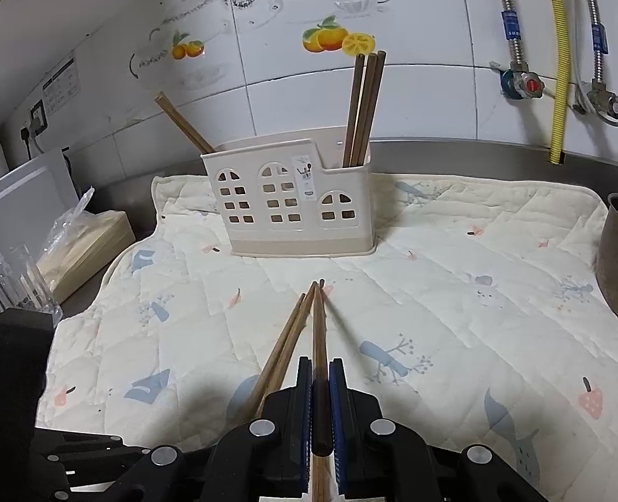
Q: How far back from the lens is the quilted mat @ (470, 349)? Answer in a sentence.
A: Its depth is about 8.5in.
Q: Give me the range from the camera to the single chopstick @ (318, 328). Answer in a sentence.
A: The depth is 10.1in.
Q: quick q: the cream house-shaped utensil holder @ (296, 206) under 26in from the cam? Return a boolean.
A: true
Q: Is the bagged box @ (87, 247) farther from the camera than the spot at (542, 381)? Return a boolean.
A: true
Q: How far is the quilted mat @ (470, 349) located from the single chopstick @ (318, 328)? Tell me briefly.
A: Somewhere around 5.0in.
